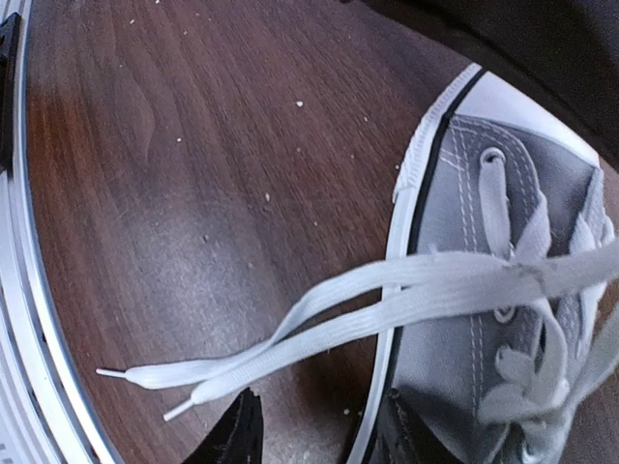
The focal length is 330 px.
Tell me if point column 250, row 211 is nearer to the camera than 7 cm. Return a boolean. False
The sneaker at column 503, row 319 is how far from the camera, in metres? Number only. 0.080
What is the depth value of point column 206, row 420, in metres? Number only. 0.124
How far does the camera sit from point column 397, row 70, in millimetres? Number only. 150
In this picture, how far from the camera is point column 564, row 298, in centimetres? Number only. 6.8
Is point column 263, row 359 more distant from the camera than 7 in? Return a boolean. False
